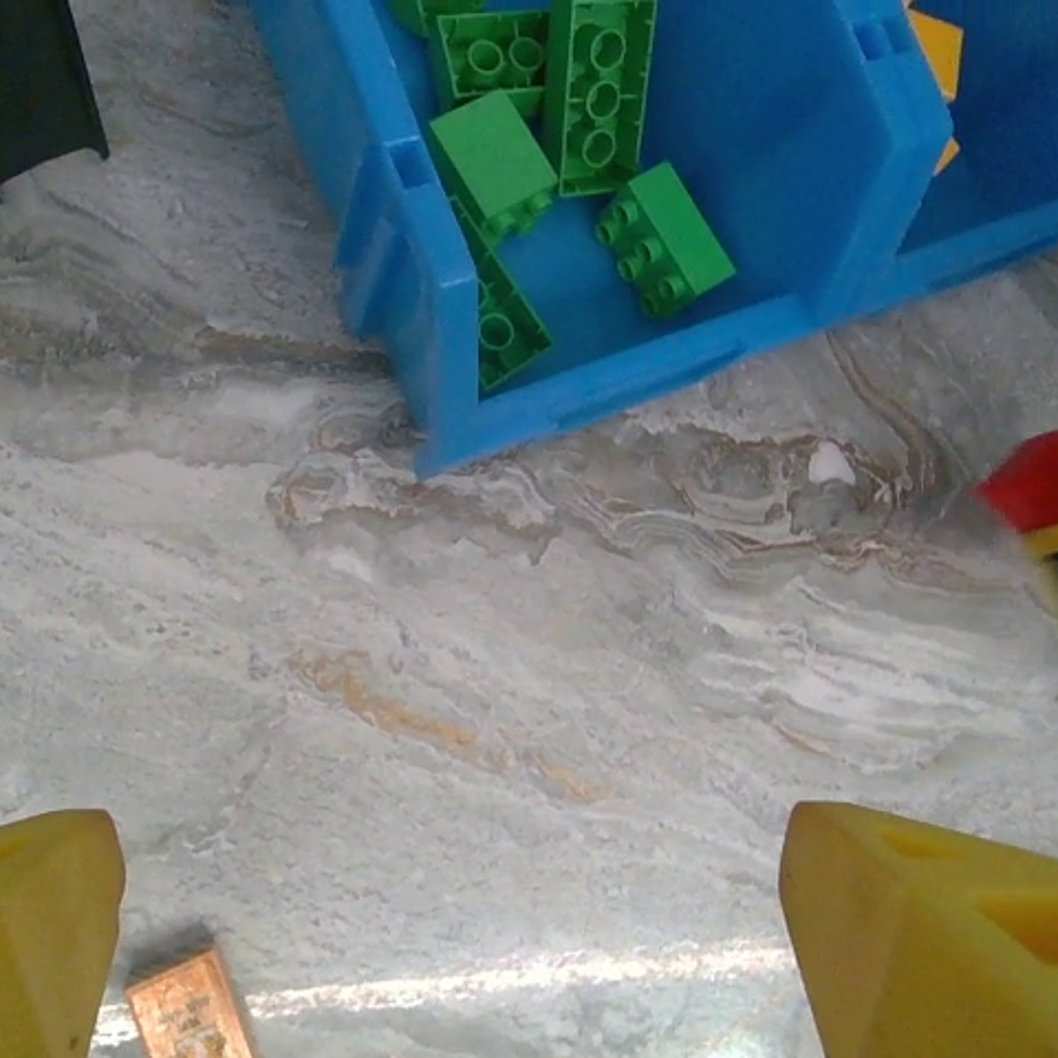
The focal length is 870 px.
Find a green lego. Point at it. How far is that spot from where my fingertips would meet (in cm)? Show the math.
Where the fingertips would meet: at (448, 855), depth ≈ 9.3 cm
Green lego: at (673, 258), depth ≈ 30.8 cm
Ahead = object depth - fingertip depth = 30.8 - 9.3 = 21.5 cm
Right of the fingertips ≈ 8.3 cm
Down from the fingertips ≈ -13.2 cm
Distance = √(ahead² + right² + down²) = √(21.5² + 8.3² + (-13.2)²) = 26.6 cm
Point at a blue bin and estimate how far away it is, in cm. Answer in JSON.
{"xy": [801, 115], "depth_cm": 26.5}
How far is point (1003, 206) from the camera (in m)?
0.37
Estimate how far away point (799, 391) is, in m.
0.35
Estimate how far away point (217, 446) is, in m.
0.30
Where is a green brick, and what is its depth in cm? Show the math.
Location: (492, 164)
Edges: (458, 108), (528, 227)
Size in pixels = √((528 - 458)² + (227 - 108)²) = 138 px
Physical size ≈ 4.7 cm
Distance from the camera = focal length × physical size / size in pixels = 870 × 4.7 / 138 = 29.6 cm
